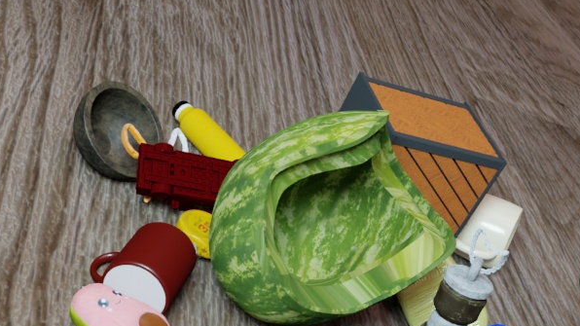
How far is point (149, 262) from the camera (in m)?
0.891
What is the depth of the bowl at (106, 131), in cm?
108.7
